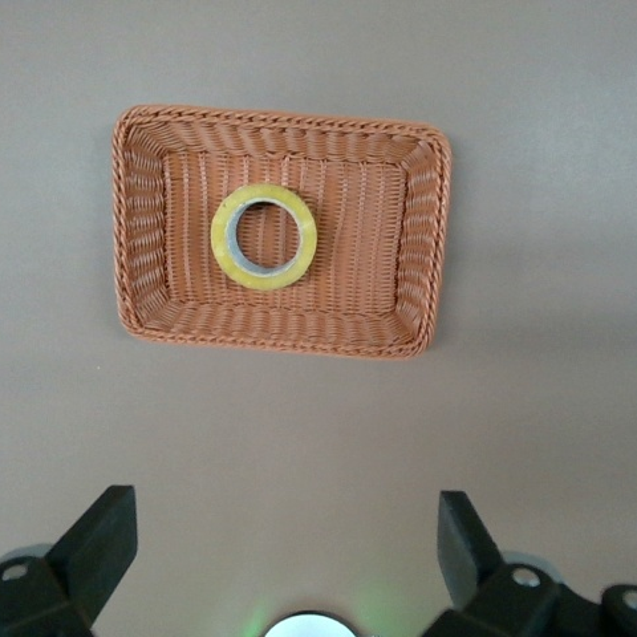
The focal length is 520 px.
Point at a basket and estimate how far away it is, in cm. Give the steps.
Pixel: (372, 178)
Opposite edges: (114, 220), (443, 243)
Size in the image = √((443 − 114)² + (243 − 220)²) = 330 px
Actual size ≈ 34.5 cm
Distance = focal length × actual size / size in the image = 520 × 34.5 / 330 = 54.4 cm
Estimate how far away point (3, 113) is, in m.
0.576
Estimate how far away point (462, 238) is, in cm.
59.3
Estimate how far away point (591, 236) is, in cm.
58.9
